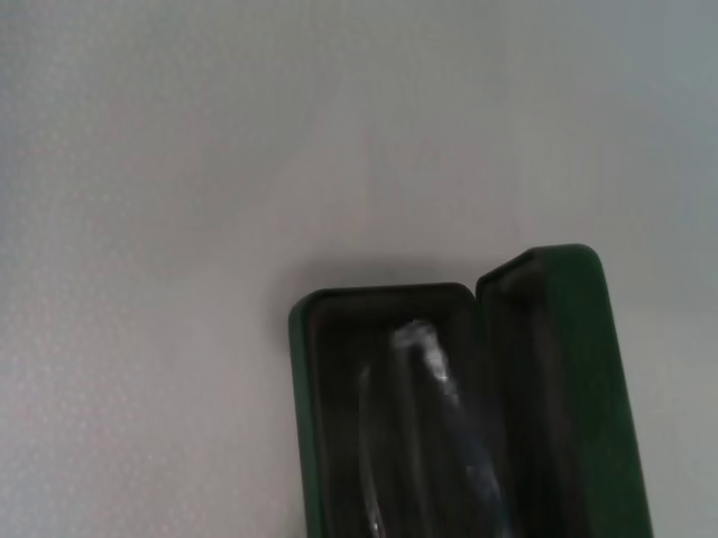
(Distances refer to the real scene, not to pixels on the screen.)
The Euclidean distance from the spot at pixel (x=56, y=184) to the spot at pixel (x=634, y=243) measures 8.6 in.
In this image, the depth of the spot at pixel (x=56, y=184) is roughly 8.2 in.
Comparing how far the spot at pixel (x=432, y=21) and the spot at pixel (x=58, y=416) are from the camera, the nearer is the spot at pixel (x=58, y=416).
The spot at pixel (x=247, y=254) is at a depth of 8.9 in.
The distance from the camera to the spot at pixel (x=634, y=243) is 11.2 in.
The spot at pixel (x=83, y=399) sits 7.9 in from the camera.
